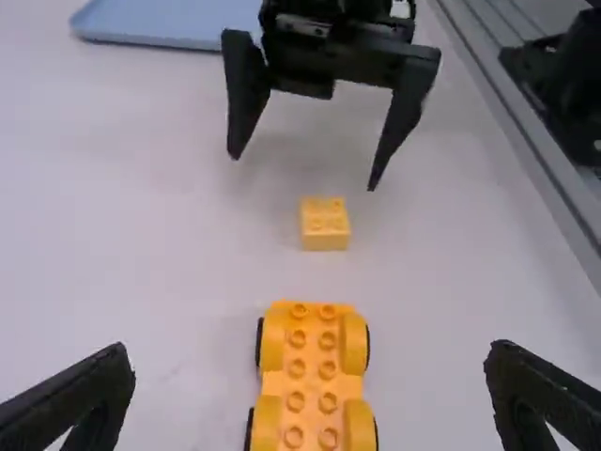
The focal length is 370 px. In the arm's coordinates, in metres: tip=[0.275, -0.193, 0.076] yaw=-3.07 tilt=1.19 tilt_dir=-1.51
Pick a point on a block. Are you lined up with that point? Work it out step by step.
Block: pixel (326, 225)
Going straight down, the gripper lands at: (305, 442)
Offset right in the image ~ 0.014 m
Offset up in the image ~ 0.135 m
Image right, in the arm's axes = (cos(yaw), sin(yaw)) = (cos(-3.07), sin(-3.07)) = (-0.997, -0.072)
Image up, in the arm's axes = (-sin(yaw), cos(yaw)) = (0.072, -0.997)
Move = offset right * image right + offset up * image up = 0.014 * (-0.997, -0.072) + 0.135 * (0.072, -0.997) = (-0.004, -0.136) m
New position = tip + move = (0.275, -0.193) + (-0.004, -0.136) = (0.271, -0.329) m
Distance to move = sqrt((-0.004)**2 + (-0.136)**2) = 0.136 m
Lined up (within 0.02 m)? 0.136 >= 0.02, so no
